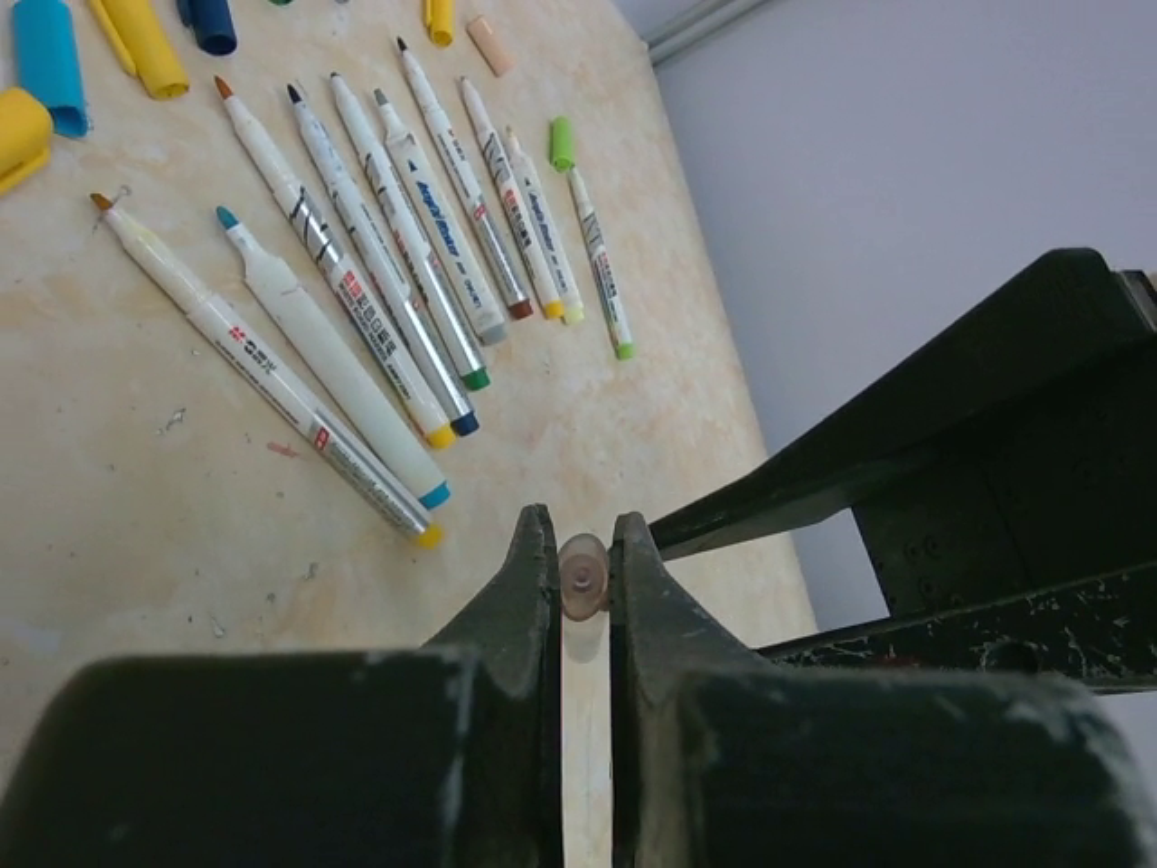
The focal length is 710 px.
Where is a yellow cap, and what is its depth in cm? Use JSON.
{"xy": [440, 438], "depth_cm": 25.1}
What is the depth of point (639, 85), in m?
0.691
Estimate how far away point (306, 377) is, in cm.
21.5
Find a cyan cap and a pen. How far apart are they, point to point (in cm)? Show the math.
Cyan cap: at (42, 64), depth ≈ 16.4 cm
Pen: at (210, 315), depth ≈ 18.3 cm
Offset across the image ≈ 6.2 cm
Depth offset = 18.3 − 16.4 = 1.9 cm
Straight-line distance = √(offset across the image² + depth offset²) = √(6.2² + 1.9²) = 6.5 cm
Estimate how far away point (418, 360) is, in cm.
26.0
